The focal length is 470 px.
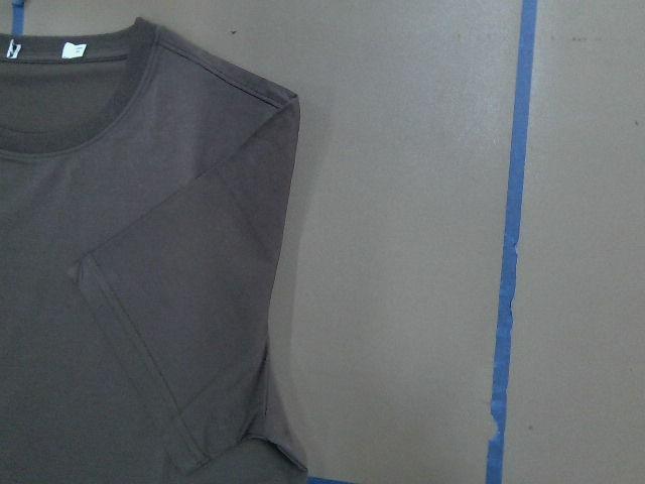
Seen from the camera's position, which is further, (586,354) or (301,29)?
(301,29)

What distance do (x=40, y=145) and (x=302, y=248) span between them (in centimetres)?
22.8

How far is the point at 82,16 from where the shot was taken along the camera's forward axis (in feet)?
1.237

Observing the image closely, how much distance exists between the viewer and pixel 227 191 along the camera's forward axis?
13.69 inches

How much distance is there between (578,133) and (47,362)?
0.420 metres

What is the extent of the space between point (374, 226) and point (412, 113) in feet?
0.284

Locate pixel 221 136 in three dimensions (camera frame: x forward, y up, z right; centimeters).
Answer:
(35.2, 7.8, -7.7)

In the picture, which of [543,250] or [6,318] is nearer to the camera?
[543,250]

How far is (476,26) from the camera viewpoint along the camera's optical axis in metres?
0.336

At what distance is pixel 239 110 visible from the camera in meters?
0.352

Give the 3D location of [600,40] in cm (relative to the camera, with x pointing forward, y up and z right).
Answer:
(32.4, 13.9, 19.3)

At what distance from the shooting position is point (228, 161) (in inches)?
13.76

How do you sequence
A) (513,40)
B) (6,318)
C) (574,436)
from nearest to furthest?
(574,436)
(513,40)
(6,318)

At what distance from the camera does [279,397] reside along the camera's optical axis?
1.084 feet

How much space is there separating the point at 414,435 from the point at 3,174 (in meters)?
0.373

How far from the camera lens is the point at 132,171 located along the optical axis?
0.359 meters

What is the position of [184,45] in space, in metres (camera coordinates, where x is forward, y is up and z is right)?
(0.362, 0.151, -0.108)

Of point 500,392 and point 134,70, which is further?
point 134,70

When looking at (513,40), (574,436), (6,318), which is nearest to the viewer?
(574,436)

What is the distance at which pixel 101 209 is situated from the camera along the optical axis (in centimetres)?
35.9

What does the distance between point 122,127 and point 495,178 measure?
283 mm

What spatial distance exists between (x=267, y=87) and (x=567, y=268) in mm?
249

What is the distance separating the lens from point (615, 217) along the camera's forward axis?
312mm
